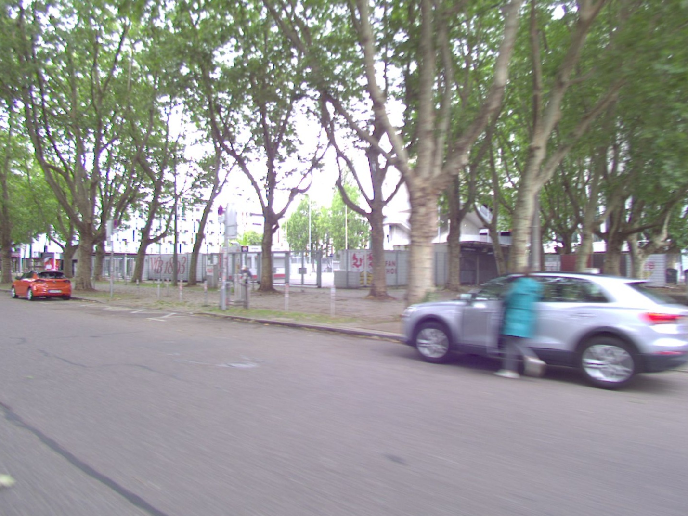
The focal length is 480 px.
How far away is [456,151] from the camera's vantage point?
11.8 meters

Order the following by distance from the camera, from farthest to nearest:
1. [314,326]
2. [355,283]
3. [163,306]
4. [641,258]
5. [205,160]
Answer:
[205,160] > [641,258] > [355,283] > [163,306] > [314,326]

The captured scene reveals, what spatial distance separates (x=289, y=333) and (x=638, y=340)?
26.1 feet

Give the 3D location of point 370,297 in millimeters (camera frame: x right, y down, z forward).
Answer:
(1411, 2017, 25551)

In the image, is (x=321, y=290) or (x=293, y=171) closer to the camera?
(x=321, y=290)

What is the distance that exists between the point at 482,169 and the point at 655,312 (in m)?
27.2

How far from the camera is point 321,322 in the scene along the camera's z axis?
547 inches

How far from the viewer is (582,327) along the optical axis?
21.8 feet

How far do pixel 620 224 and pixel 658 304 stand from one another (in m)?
23.6

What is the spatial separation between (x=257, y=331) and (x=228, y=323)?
2254 millimetres

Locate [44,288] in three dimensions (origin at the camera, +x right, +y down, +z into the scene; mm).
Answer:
(-13956, 1361, 22285)

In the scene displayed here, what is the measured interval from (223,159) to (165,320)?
26840 mm

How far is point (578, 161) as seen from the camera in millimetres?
42976

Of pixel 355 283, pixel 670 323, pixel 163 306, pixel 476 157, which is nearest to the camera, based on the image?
pixel 670 323

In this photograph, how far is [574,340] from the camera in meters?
6.69

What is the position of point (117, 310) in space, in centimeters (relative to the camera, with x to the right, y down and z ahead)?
(-878, 197, 1854)

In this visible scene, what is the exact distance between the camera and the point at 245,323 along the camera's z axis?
14.5 meters

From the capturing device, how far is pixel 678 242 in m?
37.2

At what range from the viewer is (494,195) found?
33.9 m

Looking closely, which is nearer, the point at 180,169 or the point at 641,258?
the point at 641,258

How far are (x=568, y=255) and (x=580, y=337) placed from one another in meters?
40.8

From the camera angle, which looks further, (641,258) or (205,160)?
(205,160)

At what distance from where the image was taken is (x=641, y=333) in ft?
20.4
